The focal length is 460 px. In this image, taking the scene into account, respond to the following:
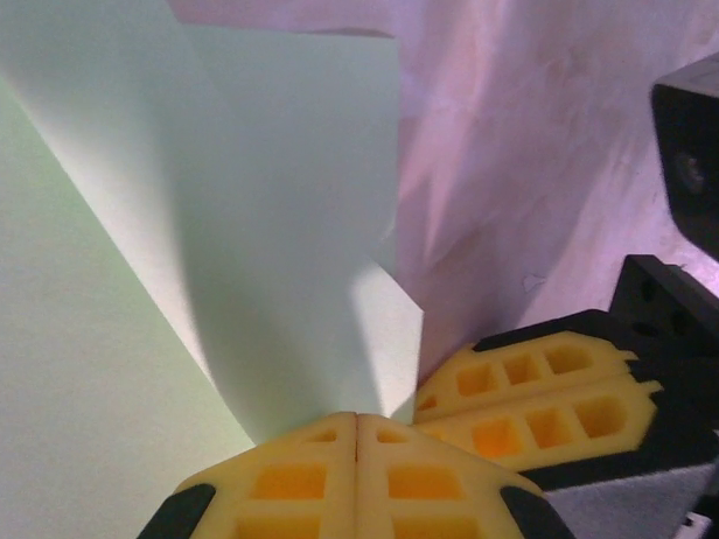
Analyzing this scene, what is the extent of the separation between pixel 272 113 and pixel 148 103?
2.1 centimetres

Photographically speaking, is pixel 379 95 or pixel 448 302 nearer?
pixel 379 95

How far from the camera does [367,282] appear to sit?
4.13 inches

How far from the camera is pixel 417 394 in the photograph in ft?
0.422

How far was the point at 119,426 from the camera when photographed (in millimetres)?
75

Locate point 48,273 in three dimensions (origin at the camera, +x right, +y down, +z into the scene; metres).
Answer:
(-0.043, 0.001, 0.062)

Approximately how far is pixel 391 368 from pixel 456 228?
4.1 cm

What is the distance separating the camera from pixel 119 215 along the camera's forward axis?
2.57 inches

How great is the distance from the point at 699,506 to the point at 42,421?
0.137m

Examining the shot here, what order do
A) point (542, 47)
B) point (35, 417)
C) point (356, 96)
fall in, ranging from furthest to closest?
point (542, 47), point (356, 96), point (35, 417)

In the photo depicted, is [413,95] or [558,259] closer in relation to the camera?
[413,95]

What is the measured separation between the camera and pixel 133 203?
0.215 feet

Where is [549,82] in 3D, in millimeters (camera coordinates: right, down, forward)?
(56, -55, 134)

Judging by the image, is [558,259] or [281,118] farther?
[558,259]

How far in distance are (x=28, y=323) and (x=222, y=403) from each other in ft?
0.120

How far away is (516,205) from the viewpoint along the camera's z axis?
0.140 metres

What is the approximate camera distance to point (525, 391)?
0.115m

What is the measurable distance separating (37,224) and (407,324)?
0.083 m

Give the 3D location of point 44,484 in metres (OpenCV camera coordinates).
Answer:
(-0.048, 0.033, 0.069)

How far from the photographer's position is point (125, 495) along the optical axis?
79 mm

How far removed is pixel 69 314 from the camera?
0.065 m

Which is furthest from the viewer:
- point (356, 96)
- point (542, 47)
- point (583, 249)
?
point (583, 249)

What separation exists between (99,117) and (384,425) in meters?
0.067
